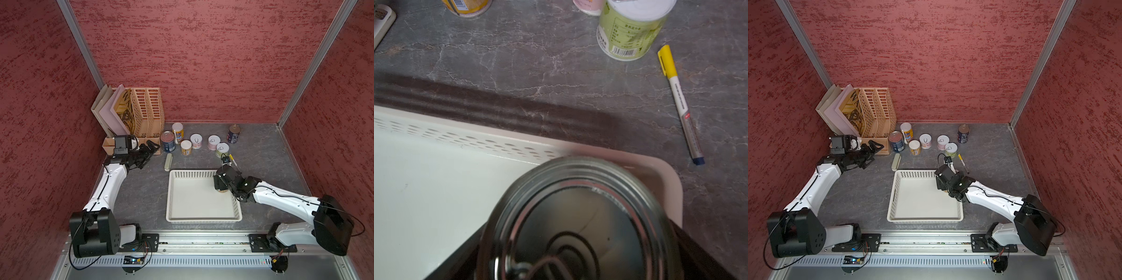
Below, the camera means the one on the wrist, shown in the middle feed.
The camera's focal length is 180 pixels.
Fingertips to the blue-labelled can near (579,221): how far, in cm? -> 2.0
